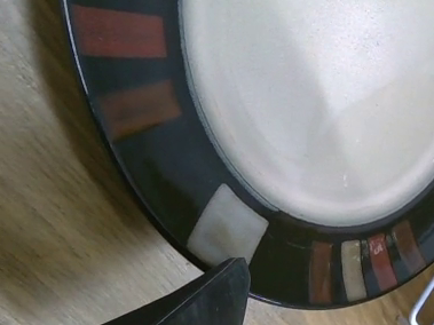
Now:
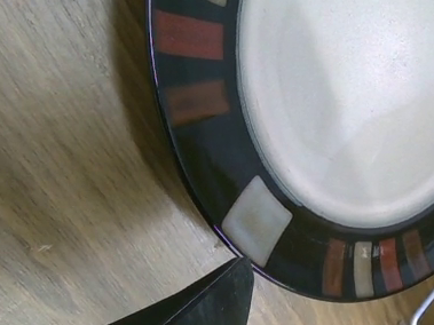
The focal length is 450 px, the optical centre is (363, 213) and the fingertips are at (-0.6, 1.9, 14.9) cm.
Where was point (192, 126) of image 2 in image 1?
[137, 137]
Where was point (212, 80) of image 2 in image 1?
[156, 82]
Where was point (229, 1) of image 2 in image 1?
out of view
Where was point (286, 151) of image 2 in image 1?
[254, 152]
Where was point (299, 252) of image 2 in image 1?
[280, 261]
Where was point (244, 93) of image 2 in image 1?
[197, 92]
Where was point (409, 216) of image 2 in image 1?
[397, 208]
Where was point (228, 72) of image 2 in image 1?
[175, 71]
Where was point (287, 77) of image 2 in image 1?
[246, 69]
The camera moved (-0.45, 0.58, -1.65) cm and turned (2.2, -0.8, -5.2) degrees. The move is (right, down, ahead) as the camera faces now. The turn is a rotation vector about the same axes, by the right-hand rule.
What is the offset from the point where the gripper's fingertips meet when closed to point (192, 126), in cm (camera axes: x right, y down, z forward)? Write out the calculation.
Match in image 1: (137, 137)
Lens distortion: small
Corrected for the turn = (137, 137) rotated by (-2.2, 0.8, 5.2) degrees = (153, 136)
Disparity in x = 153 - 192 = -39 px
Pixels from centre = 153 - 363 = -210 px
Depth = (focal length · move right - pixels from centre · move ahead) / disparity = (450 · (-0.45) - (-210) · (-1.65)) / (-39) = (-202.5 - 346.5) / (-39) = -549 / (-39) = 14.1 cm
Right of the camera = (x - centre x) · depth / focal length = (192 - 363) · 14.1 / 450 = -5.4 cm
Down from the camera = (y - centre y) · depth / focal length = (126 - 213) · 14.1 / 450 = -2.7 cm
From the fingertips = (right, down, depth) - fingertips = (-5.4, -2.7, 14.1) - (-0.6, 1.9, 14.9) = (-4.8, -4.6, -0.8) cm
Between the fingers? no
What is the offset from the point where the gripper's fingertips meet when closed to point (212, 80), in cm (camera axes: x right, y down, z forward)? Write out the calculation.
Match in image 1: (156, 82)
Lens distortion: small
Corrected for the turn = (156, 82) rotated by (-2.2, 0.8, 5.2) degrees = (177, 84)
Disparity in x = 177 - 212 = -35 px
Pixels from centre = 177 - 363 = -186 px
Depth = (focal length · move right - pixels from centre · move ahead) / disparity = (450 · (-0.45) - (-186) · (-1.65)) / (-35) = (-202.5 - 306.9) / (-35) = -509.4 / (-35) = 14.6 cm
Right of the camera = (x - centre x) · depth / focal length = (212 - 363) · 14.6 / 450 = -4.9 cm
Down from the camera = (y - centre y) · depth / focal length = (80 - 213) · 14.6 / 450 = -4.3 cm
From the fingertips = (right, down, depth) - fingertips = (-4.9, -4.3, 14.6) - (-0.6, 1.9, 14.9) = (-4.3, -6.2, -0.3) cm
Between the fingers? no
